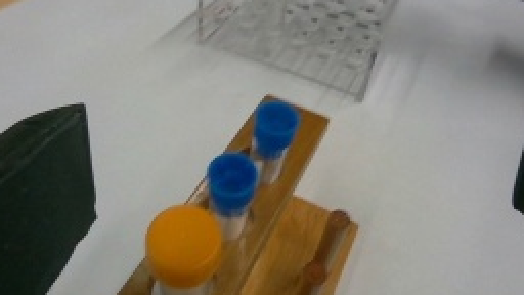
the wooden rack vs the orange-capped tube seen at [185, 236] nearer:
The orange-capped tube
